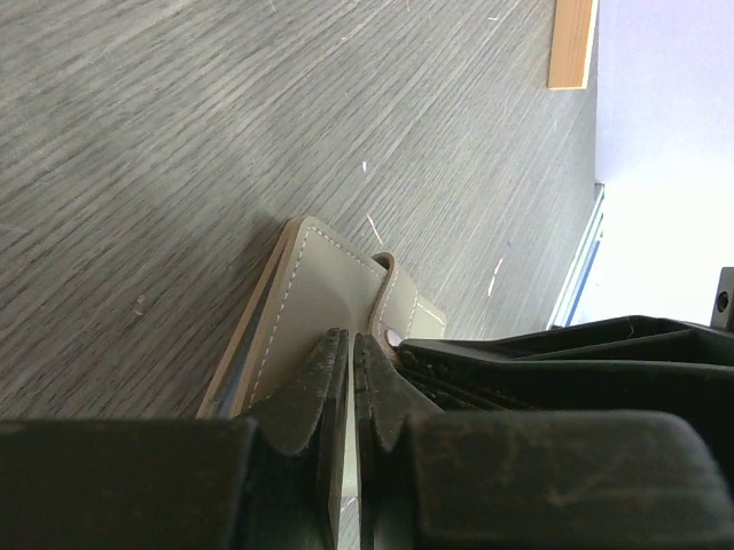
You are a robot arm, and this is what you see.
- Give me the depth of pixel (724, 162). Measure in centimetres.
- The camera is 51 centimetres from pixel (724, 162).
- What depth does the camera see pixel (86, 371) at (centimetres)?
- Roughly 10 centimetres.
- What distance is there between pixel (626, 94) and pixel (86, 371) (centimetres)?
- That's roughly 56 centimetres.
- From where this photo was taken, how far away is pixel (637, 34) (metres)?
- Roughly 0.46 metres.
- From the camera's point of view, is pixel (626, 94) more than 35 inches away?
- No.
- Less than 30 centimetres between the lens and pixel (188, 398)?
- Yes.
